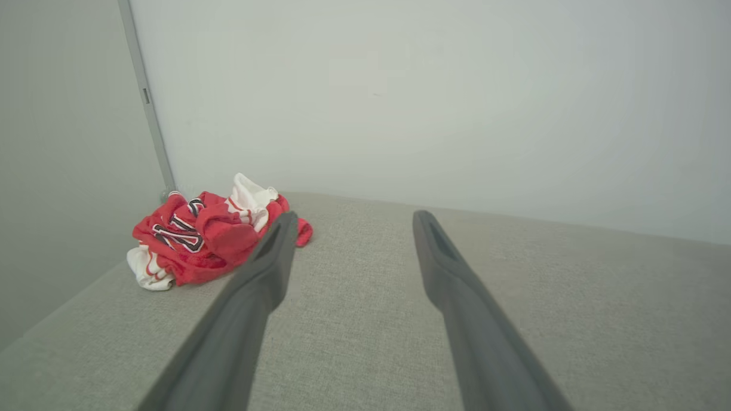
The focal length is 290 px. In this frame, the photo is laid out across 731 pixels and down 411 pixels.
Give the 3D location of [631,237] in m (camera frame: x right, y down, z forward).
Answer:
(0.392, 0.047, 0.417)

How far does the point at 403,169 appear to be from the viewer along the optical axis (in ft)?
2.24

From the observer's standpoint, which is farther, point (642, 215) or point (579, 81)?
point (642, 215)

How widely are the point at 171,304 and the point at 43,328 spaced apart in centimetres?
13.3

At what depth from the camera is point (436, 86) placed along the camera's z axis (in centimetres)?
59.2

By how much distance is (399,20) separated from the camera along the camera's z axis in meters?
0.56

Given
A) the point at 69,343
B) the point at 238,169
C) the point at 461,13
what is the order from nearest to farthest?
the point at 69,343, the point at 461,13, the point at 238,169

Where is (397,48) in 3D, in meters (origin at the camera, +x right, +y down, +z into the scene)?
(0.063, -0.317, 0.578)

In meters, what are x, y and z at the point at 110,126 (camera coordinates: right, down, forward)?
(-0.591, -0.183, 0.648)

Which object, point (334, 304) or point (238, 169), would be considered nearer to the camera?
point (334, 304)

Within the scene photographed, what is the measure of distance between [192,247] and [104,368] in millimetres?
130

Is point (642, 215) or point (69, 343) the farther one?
point (642, 215)

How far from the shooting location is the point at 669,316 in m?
0.28

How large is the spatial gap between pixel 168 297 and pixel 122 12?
28.04 inches

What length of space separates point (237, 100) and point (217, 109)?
0.07 meters

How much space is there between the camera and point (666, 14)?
0.46 metres

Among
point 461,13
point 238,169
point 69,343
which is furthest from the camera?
point 238,169

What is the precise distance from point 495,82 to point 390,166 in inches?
10.89

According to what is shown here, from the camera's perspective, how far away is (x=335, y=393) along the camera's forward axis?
8.52 inches

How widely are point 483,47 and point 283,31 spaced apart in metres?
0.41

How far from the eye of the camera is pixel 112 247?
27.71 inches

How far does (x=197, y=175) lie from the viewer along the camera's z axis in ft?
2.72

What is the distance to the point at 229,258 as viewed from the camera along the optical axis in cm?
31.4
